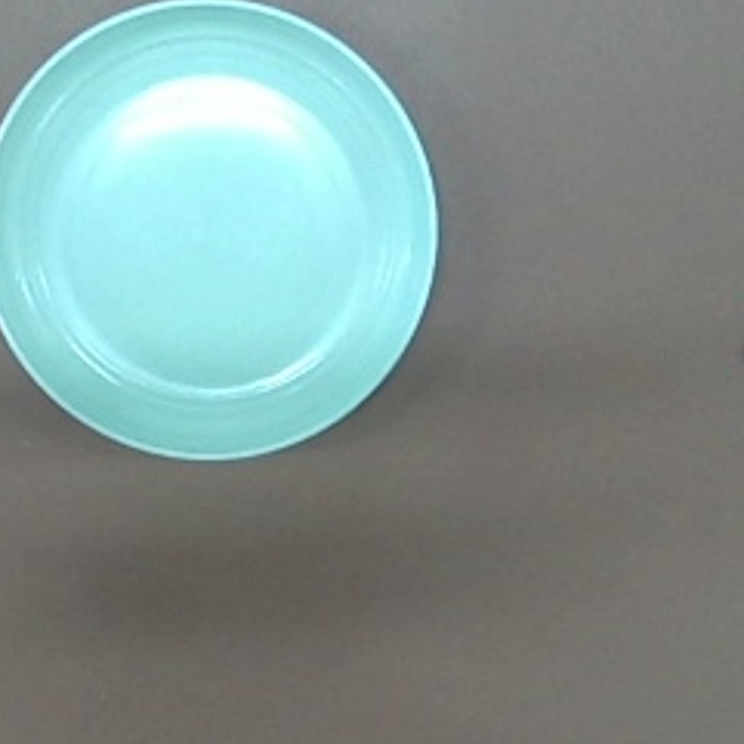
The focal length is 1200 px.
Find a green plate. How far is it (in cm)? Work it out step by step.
Pixel: (208, 202)
Edges: (105, 433), (310, 24)
Size in pixels = sqrt((310 - 105)**2 + (433 - 24)**2) = 457 px
True size ~ 19.7 cm
Distance from the camera = focal length * true size / size in pixels = 1200 * 19.7 / 457 = 51.7 cm
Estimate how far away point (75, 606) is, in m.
0.575
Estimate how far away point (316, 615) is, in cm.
57.4
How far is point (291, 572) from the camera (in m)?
0.570
